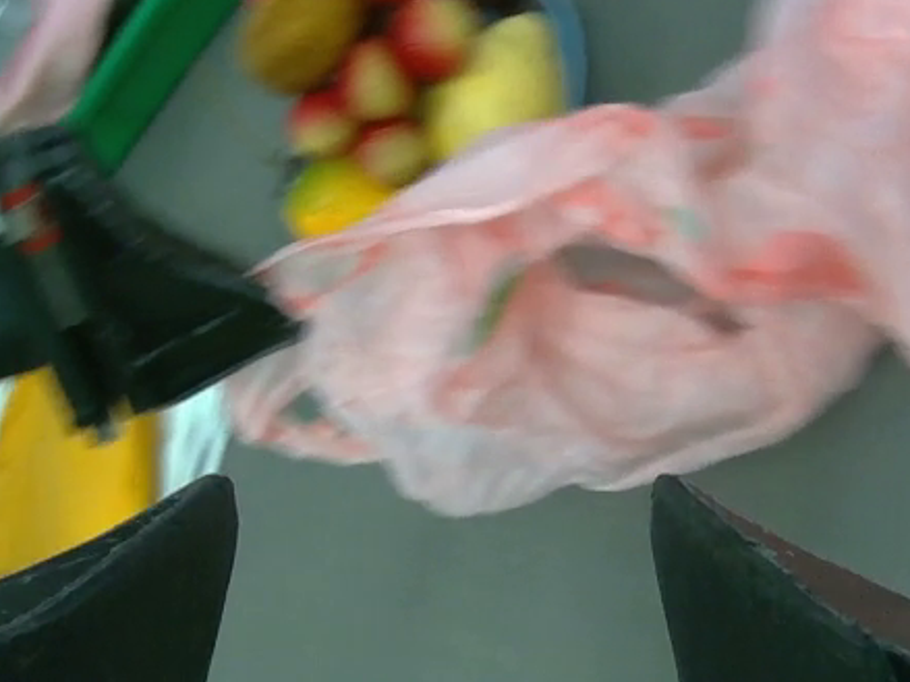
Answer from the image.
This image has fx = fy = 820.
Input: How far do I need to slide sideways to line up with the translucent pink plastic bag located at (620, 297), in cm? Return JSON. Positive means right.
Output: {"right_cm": 7.0}
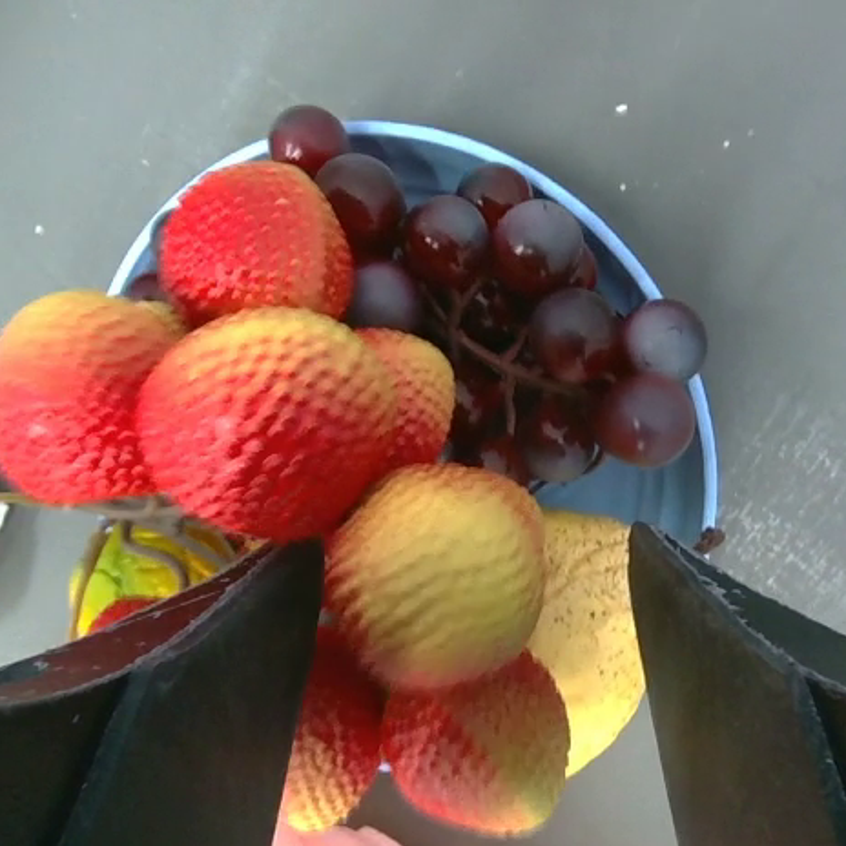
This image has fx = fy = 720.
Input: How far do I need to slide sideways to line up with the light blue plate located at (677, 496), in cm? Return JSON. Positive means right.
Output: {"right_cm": 5.7}
